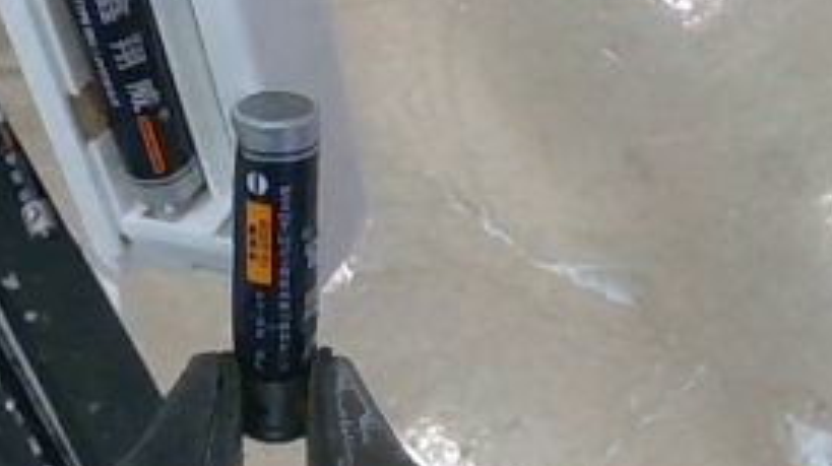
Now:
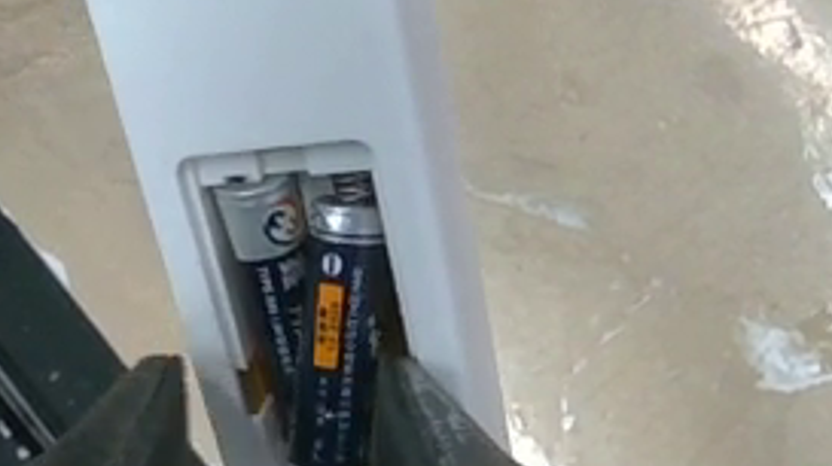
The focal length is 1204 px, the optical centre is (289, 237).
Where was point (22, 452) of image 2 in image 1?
out of view
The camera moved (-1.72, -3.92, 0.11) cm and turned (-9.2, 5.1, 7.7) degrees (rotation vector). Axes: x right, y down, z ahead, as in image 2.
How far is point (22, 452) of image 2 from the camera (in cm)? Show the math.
In image 1: out of view, so can't triangulate
Estimated depth ≈ 34.8 cm
